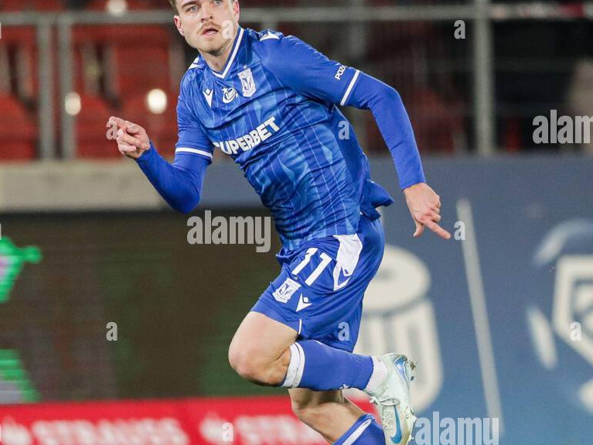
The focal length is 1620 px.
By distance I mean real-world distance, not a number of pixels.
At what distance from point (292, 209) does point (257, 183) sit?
216 millimetres

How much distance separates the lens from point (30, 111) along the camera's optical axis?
45.0ft

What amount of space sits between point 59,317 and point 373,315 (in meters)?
2.40

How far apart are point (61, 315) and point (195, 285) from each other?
1.07m

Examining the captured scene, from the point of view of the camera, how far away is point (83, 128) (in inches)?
524

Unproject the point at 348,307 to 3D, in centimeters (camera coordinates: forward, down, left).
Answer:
(743, 39, -24)

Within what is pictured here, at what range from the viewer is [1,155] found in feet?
43.1

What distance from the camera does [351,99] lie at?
7198mm

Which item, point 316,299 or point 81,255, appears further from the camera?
point 81,255

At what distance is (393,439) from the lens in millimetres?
7223

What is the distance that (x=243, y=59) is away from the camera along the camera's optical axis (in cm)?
738

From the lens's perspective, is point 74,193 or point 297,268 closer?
point 297,268

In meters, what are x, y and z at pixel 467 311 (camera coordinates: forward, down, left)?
(12.47, 0.68, -1.31)

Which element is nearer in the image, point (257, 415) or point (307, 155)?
point (307, 155)

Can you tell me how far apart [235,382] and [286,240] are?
5063 mm

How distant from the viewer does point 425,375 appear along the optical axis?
1227 centimetres

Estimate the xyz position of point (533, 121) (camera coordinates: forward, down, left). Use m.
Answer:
(13.11, -0.81, -1.90)

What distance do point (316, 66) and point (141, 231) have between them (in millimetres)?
5517

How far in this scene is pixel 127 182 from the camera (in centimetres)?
1242

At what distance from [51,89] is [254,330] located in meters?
6.11

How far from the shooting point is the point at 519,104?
519 inches
